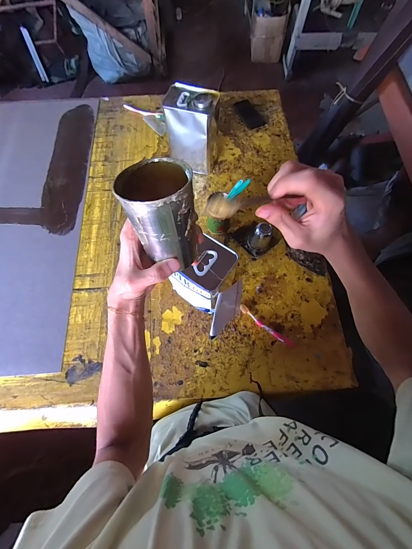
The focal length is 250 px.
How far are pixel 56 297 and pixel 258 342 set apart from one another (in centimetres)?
61.5

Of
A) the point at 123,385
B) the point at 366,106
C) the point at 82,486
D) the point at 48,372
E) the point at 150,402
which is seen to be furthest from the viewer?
the point at 366,106

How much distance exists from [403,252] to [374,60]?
89.9 centimetres

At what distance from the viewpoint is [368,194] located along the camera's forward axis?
139.1cm

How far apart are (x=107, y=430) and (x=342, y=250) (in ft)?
1.21

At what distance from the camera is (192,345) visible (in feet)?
2.25

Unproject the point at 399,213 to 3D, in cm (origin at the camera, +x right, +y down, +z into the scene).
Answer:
(112.4, -35.5, 142.9)

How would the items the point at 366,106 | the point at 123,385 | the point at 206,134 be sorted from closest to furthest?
the point at 123,385 → the point at 206,134 → the point at 366,106

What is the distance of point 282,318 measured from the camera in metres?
0.72

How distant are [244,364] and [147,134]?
0.95 meters

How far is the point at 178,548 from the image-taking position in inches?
7.04

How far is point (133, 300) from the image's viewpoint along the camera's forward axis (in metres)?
0.31

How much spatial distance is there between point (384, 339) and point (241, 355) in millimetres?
399

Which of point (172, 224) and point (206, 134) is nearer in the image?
point (172, 224)

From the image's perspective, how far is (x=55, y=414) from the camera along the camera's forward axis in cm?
66.6

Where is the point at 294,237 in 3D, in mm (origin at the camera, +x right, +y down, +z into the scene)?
(95, -39, 261)

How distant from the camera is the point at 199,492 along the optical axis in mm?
245

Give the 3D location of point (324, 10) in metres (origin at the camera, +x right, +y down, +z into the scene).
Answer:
(0.934, -2.086, 1.936)

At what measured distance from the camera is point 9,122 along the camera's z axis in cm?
105.5

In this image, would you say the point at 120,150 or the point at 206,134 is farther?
the point at 120,150

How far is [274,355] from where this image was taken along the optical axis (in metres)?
0.68

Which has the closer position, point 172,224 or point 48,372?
point 172,224

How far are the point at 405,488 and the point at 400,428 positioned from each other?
7.4 centimetres
